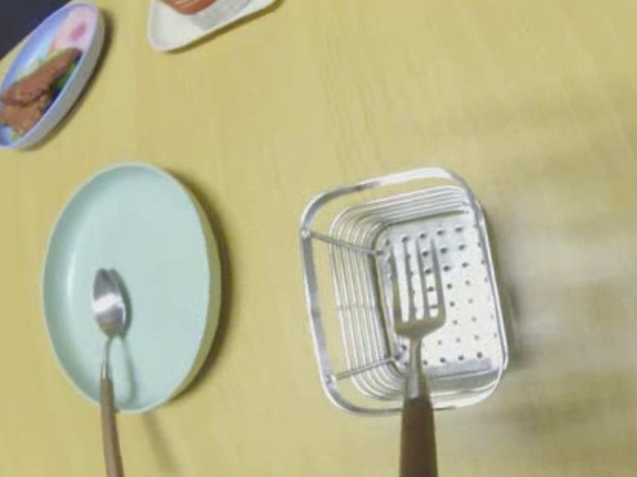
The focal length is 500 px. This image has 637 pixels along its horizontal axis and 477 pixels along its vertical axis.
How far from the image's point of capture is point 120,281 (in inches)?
15.05

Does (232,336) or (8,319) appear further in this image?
(8,319)

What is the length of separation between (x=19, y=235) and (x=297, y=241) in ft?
1.20

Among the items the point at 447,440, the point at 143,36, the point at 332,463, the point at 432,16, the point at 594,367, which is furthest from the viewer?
the point at 143,36

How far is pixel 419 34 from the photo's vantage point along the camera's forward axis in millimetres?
311

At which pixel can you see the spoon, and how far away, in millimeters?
(109, 365), 349 millimeters

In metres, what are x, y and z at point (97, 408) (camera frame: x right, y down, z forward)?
(-0.207, 0.164, 0.387)

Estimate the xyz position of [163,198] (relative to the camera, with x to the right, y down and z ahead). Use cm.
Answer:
(-12.0, -3.6, 36.5)

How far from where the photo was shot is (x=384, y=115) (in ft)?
1.01

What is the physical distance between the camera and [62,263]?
15.98 inches

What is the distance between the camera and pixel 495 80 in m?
0.28

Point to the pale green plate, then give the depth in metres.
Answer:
(131,284), 0.376 metres

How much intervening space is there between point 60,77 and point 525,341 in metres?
0.55

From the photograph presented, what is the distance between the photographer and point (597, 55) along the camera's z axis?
10.01 inches

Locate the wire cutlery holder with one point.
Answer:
(468, 282)

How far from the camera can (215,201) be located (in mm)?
355

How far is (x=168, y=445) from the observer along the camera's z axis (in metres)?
0.34

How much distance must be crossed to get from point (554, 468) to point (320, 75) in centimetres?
32.8

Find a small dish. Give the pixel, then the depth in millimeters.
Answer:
[49, 74], 467 millimeters

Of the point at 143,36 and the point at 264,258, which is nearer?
the point at 264,258

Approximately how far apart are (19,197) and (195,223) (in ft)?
1.07
